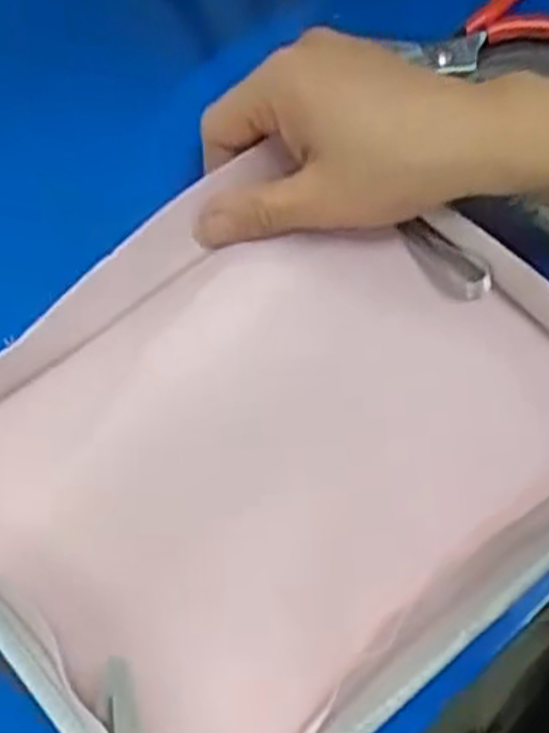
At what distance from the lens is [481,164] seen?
38.1 cm

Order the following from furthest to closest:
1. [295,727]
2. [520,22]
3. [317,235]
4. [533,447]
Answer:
[520,22] > [317,235] > [533,447] > [295,727]

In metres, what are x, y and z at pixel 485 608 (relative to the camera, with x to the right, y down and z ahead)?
(0.090, 0.102, 0.352)

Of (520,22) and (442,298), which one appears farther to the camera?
(520,22)

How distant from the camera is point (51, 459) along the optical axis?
0.395 m

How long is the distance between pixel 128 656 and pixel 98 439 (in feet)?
0.343

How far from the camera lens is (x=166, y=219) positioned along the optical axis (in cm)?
42.0

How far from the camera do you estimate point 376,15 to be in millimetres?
616

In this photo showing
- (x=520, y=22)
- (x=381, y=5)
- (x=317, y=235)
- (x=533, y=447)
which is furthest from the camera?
(x=381, y=5)

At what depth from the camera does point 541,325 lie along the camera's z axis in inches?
15.70

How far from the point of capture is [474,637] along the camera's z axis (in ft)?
1.153

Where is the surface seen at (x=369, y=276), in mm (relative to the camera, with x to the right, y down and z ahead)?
(44, -41, 411)

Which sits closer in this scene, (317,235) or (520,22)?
(317,235)

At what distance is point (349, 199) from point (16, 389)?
17.3cm

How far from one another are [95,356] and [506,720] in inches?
11.92

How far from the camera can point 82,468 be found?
0.398 m

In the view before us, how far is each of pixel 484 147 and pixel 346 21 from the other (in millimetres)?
273

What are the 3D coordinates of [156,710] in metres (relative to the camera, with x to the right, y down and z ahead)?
(-0.049, 0.141, 0.338)

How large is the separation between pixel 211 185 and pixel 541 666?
12.40 inches

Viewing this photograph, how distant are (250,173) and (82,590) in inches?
8.01

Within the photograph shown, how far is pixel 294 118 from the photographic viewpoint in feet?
1.291

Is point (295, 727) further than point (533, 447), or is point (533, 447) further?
point (533, 447)

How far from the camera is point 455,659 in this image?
349mm
